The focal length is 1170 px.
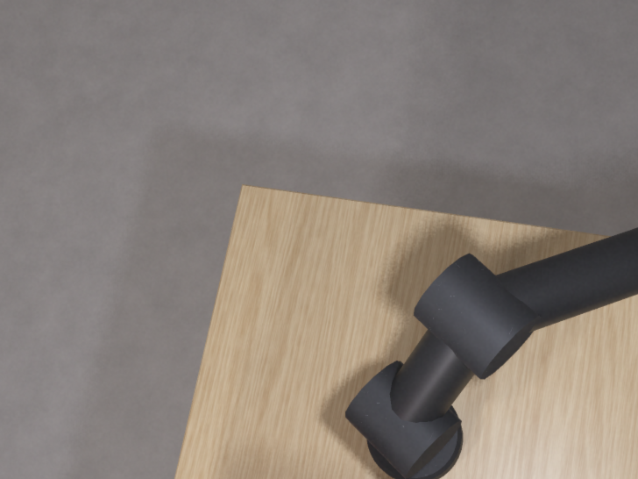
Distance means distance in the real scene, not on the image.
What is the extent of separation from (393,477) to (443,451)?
0.185 ft

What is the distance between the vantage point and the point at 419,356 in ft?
3.36

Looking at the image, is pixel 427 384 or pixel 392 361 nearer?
pixel 427 384

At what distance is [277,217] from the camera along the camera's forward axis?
1315 mm

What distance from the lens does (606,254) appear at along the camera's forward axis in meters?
1.01

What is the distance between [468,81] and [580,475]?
1072 millimetres

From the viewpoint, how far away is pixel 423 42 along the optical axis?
7.055ft

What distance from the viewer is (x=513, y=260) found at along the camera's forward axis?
125.4 centimetres

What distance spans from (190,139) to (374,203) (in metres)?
0.94

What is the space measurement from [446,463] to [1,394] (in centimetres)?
115.8

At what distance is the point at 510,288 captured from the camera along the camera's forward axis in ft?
3.24

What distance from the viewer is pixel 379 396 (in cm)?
106.1

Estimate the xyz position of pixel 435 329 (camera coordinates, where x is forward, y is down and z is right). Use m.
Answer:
(0.991, 0.076, 0.100)

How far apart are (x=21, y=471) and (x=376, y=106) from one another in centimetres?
90.6

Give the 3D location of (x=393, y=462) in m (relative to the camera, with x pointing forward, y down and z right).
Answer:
(1.068, 0.204, 0.068)

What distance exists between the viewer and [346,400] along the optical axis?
1.24 m

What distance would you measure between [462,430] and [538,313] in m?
0.25

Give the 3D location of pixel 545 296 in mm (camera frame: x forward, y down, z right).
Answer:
(989, 49, 192)

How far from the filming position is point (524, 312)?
3.187ft
